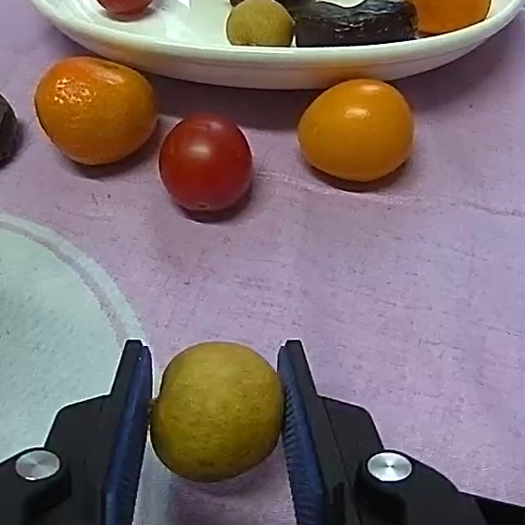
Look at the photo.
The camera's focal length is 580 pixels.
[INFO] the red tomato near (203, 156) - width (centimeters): 2.9
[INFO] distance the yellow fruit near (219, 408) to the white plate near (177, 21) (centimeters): 20.4
